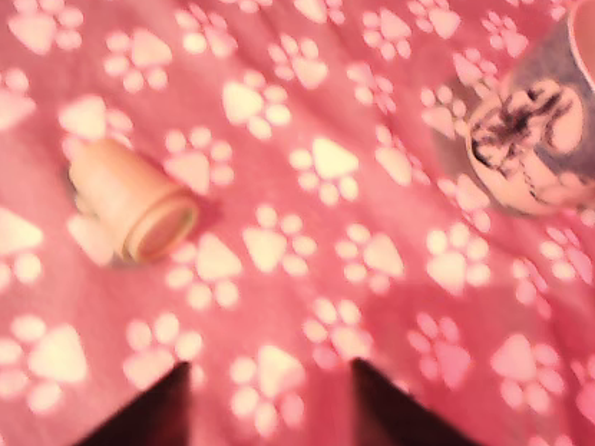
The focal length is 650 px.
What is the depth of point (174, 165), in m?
0.275
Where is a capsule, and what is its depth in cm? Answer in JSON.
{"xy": [126, 201], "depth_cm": 23.0}
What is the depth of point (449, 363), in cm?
28.1
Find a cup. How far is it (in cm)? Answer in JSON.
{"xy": [585, 102], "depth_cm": 26.9}
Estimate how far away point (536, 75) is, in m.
0.291
